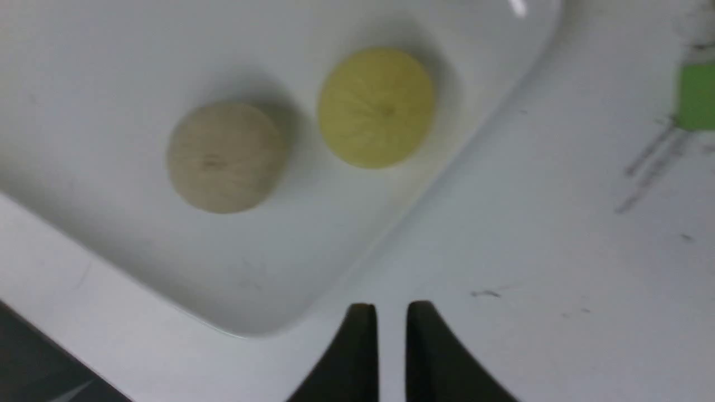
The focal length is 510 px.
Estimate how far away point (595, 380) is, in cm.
31.4
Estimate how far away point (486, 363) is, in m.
0.304
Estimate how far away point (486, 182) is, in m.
0.278
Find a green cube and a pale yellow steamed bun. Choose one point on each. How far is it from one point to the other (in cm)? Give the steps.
Green cube: pixel (695, 95), depth ≈ 25.7 cm
Pale yellow steamed bun: pixel (376, 108), depth ≈ 22.0 cm
Offset across the image ≈ 16.3 cm
Depth offset = 25.7 − 22.0 = 3.7 cm
Distance = √(offset across the image² + depth offset²) = √(16.3² + 3.7²) = 16.7 cm
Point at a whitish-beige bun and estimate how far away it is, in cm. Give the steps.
Pixel: (226, 158)
Edge pixels: (199, 209), (251, 104)
Size in the image = √((251 − 199)² + (209 − 104)²) = 117 px
Physical size ≈ 5.4 cm
Distance from the camera = focal length × physical size / size in the image = 510 × 5.4 / 117 = 23.5 cm
